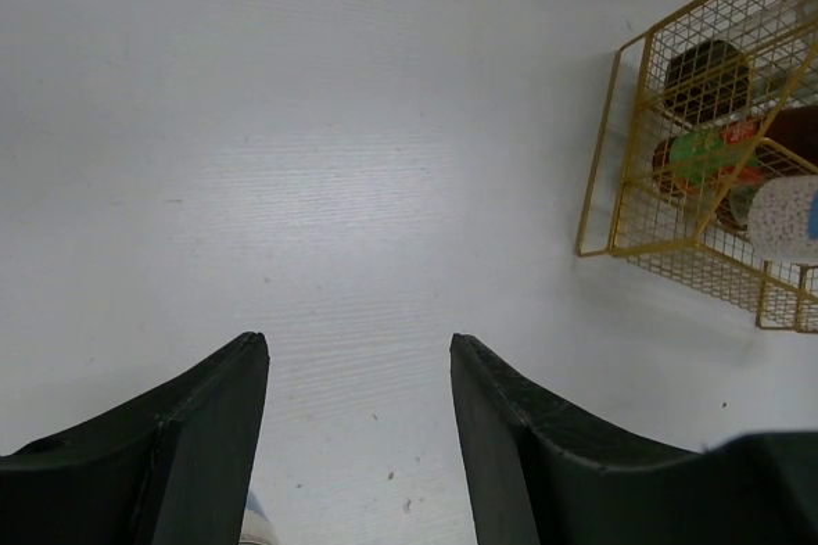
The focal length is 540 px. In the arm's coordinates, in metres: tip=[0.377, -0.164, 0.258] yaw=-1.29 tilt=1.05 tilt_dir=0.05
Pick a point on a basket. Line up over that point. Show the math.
Basket: pixel (731, 61)
Where the gripper would land: (242, 346)
Error right in the image ≈ 0.353 m
Error up in the image ≈ 0.220 m
Image right, in the arm's axes = (cos(yaw), sin(yaw)) = (cos(-1.29), sin(-1.29)) = (0.277, -0.961)
Image up, in the arm's axes = (-sin(yaw), cos(yaw)) = (0.961, 0.277)
Move = error right × image right + error up × image up = 0.353 × (0.277, -0.961) + 0.220 × (0.961, 0.277) = (0.309, -0.278) m
Goal = tip + move = (0.377, -0.164) + (0.309, -0.278) = (0.686, -0.442) m
Distance to move = √(0.309² + (-0.278)²) = 0.416 m
Lined up before moving (within 0.02 m)? 0.416 ≥ 0.02, so no
